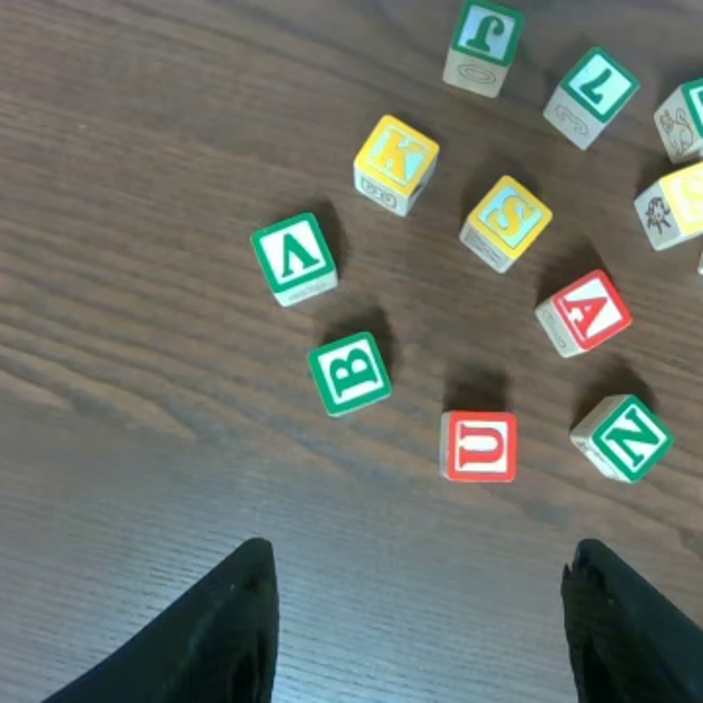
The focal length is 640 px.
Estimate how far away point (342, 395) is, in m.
0.277
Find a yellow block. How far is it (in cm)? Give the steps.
Location: (510, 217)
Edge pixels: (490, 241), (531, 193)
Apparent size = sqrt((531 - 490)^2 + (241 - 193)^2) = 63 px
True size: about 2.9 cm
Depth = focal length * true size / apparent size = 640 * 2.9 / 63 = 29.5 cm
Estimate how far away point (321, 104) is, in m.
0.323
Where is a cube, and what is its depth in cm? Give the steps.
Location: (397, 159)
Edge pixels: (373, 198), (417, 131)
Apparent size = sqrt((417 - 373)^2 + (198 - 131)^2) = 80 px
True size: about 3.7 cm
Depth = focal length * true size / apparent size = 640 * 3.7 / 80 = 29.6 cm
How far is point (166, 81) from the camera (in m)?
0.318
